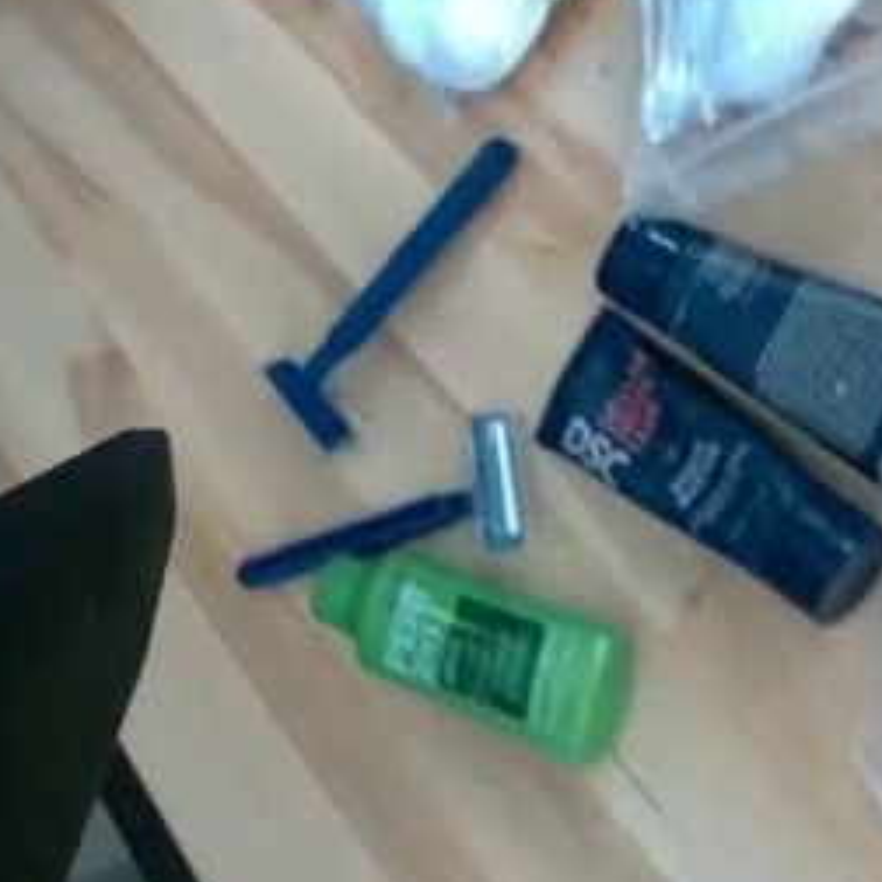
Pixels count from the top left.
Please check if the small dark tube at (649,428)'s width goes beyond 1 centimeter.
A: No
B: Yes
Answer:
B
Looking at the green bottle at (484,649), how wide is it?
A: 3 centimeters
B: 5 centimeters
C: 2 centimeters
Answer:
A
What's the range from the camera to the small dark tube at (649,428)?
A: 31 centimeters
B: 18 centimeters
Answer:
A
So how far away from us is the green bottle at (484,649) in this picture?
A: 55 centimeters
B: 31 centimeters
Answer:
B
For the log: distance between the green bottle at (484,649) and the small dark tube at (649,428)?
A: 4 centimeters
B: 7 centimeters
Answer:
B
